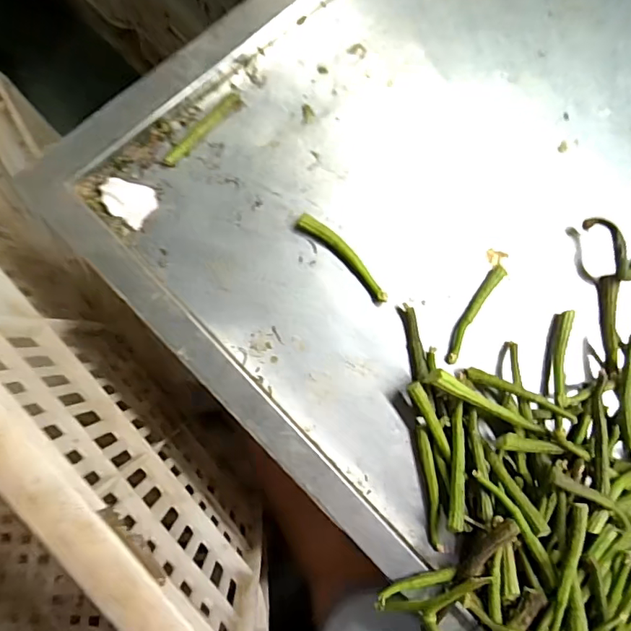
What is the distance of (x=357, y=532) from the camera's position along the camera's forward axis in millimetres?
267

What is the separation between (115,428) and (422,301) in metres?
0.19

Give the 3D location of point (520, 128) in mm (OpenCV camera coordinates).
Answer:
(133, -121, 321)

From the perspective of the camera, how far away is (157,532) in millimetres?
250

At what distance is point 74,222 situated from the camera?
10.85 inches

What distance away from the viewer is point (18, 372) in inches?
9.79

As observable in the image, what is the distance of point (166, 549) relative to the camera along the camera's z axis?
0.25 metres

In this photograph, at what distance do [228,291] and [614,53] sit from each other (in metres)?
0.30

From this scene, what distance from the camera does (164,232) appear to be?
0.28 meters

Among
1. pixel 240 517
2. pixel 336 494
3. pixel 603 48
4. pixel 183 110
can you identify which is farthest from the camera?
pixel 240 517

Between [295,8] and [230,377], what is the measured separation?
223 mm

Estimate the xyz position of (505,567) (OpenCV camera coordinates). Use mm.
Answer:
(103, 136, 264)

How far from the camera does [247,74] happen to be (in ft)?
0.99

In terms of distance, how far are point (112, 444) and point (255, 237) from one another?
0.457 ft

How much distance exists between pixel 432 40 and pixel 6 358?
29.8 cm

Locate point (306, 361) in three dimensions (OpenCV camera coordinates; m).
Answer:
(-0.005, 0.026, 0.289)

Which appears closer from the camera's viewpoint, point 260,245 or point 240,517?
point 260,245

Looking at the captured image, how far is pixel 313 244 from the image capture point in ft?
0.97

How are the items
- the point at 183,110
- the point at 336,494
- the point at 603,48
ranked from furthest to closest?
the point at 603,48 > the point at 183,110 > the point at 336,494

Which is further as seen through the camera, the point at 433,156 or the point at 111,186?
the point at 433,156

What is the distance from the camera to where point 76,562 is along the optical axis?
175 millimetres

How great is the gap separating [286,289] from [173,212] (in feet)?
0.24

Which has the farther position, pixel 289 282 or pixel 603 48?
pixel 603 48
